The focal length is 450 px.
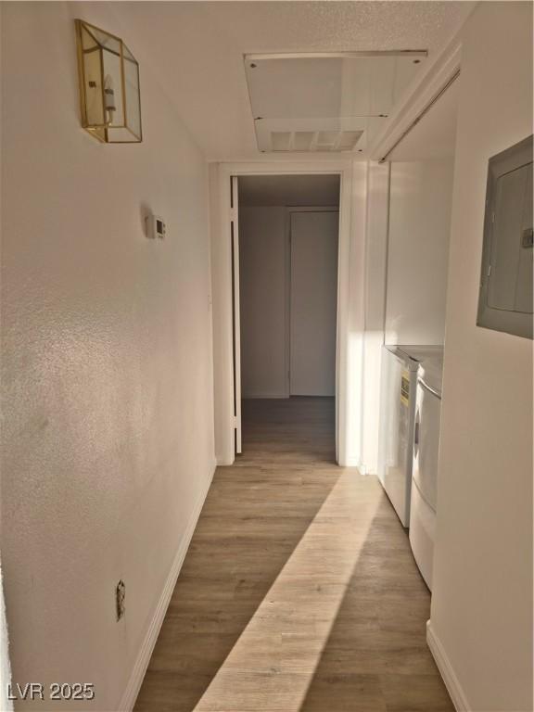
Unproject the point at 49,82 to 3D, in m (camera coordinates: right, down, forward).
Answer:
(-0.48, -0.61, 1.01)

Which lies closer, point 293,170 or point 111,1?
point 111,1

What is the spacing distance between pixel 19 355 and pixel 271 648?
1.57 meters

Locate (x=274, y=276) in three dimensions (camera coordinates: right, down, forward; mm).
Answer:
(92, -923, 5285)

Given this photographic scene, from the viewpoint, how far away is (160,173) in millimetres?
1973

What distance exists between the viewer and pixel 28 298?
0.92 m

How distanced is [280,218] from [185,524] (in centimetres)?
373

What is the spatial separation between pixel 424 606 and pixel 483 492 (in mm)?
1011

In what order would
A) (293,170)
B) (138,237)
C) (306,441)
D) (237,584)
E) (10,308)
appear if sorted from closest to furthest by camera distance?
1. (10,308)
2. (138,237)
3. (237,584)
4. (293,170)
5. (306,441)

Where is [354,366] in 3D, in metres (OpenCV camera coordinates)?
(0.66, 0.08, 3.44)

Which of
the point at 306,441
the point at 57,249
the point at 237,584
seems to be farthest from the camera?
the point at 306,441

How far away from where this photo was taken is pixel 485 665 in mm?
1319

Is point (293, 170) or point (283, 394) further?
point (283, 394)

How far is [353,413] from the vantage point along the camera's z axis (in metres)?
3.50

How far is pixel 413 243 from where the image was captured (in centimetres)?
309

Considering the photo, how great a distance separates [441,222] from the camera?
2975 mm

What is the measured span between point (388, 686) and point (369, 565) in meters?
0.71

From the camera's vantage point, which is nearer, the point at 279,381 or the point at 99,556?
the point at 99,556

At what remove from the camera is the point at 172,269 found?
2182 mm

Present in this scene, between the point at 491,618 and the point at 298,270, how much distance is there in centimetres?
435

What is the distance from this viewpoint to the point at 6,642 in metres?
0.86

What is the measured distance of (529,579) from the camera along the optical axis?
3.56ft

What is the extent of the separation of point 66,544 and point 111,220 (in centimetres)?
91
